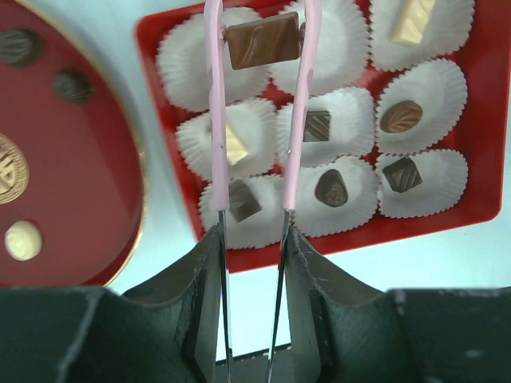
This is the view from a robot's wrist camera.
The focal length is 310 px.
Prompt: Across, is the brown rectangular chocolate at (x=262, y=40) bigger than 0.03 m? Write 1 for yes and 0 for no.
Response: 0

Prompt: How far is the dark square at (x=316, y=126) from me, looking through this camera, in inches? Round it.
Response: About 11 in from the camera.

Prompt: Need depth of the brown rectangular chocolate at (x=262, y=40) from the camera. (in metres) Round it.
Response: Roughly 0.14 m.

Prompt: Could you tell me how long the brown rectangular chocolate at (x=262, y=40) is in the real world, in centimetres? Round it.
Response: around 3 cm

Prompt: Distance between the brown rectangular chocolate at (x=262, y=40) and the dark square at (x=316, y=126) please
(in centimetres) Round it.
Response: Roughly 14 cm in a straight line.

